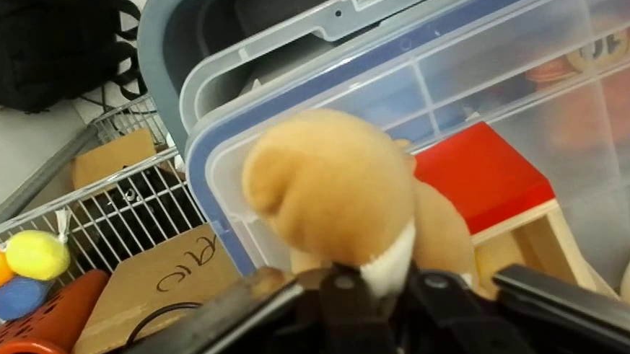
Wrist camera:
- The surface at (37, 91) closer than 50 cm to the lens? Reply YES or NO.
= NO
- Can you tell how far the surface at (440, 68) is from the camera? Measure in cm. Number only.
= 30.1
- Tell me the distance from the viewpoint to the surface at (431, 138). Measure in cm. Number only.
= 31.7
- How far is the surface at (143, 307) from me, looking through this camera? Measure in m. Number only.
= 0.573
